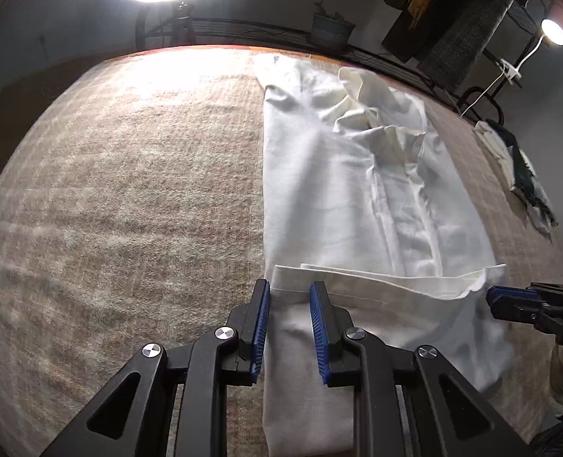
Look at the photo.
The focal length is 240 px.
Distance of the spot at <326, 65> from the lens? (Unit: cm) Roughly is fine. Use a full sentence.
The estimated depth of the spot at <326, 65> from the camera is 32 centimeters.
Distance of the spot at <286, 271> from the lens? (Unit: cm) Roughly is fine. Use a full sentence.
The estimated depth of the spot at <286, 271> from the camera is 13 centimeters.
Distance of the spot at <451, 52> from the lens? (Unit: cm) Roughly is fine. Use a full sentence.
The estimated depth of the spot at <451, 52> from the camera is 41 centimeters.
Distance of the spot at <308, 417> from the lens? (Unit: cm) Roughly is fine. Use a full sentence.
The estimated depth of the spot at <308, 417> from the camera is 10 centimeters.
Distance of the white shirt near <350, 199> from the lens? (Unit: cm) Roughly is fine. Use a full sentence.
The estimated depth of the white shirt near <350, 199> from the camera is 17 centimeters.
Distance of the spot at <451, 169> from the lens? (Unit: cm) Roughly is fine. Use a full sentence.
The estimated depth of the spot at <451, 169> from the camera is 23 centimeters.
